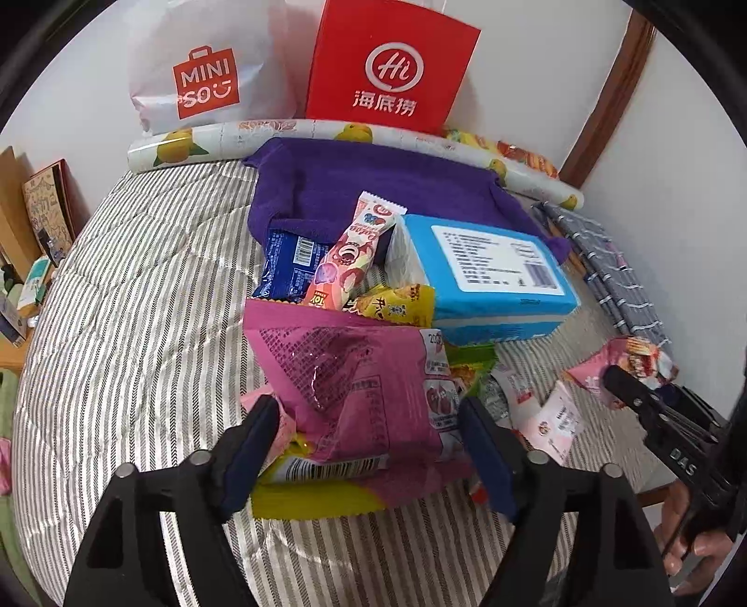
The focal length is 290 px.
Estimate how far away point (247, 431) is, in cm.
8.1
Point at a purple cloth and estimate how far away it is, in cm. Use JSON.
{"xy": [309, 184], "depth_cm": 30.3}
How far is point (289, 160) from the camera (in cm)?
26.7
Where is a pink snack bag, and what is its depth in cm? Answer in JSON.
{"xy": [364, 386], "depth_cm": 10.5}
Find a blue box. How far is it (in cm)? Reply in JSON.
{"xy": [502, 287], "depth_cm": 18.1}
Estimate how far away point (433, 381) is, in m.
0.114
